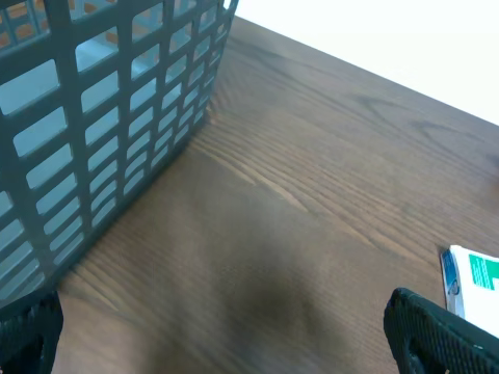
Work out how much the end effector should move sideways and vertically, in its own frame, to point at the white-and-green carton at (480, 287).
Right: 231 mm and down: 138 mm.
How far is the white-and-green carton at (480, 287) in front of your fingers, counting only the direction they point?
158 mm.
